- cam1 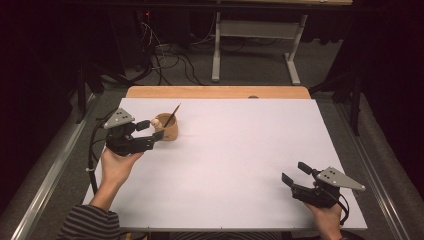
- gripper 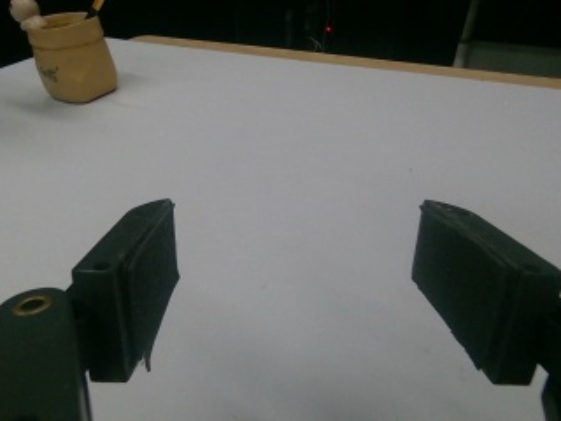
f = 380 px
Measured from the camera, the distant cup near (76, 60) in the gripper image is 376 mm away.
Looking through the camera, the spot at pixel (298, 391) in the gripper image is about 149 mm away.
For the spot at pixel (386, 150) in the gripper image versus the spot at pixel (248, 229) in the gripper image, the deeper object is the spot at pixel (386, 150) in the gripper image.
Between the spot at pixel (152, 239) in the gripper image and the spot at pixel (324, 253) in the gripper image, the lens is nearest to the spot at pixel (152, 239) in the gripper image.
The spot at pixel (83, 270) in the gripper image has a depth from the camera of 66 mm.
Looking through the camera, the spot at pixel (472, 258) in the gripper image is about 79 mm away.
